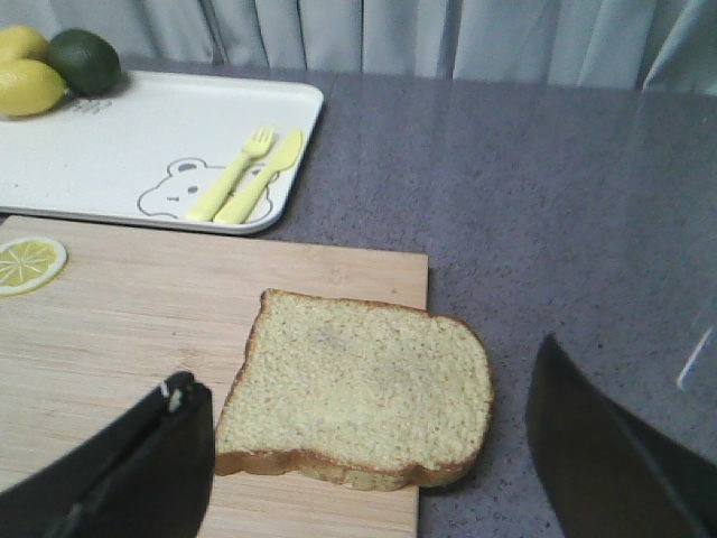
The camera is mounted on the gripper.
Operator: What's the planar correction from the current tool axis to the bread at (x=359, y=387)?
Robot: left 0.2 centimeters, then down 10.6 centimeters
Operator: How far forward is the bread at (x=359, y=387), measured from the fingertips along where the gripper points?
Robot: ~16.5 centimeters
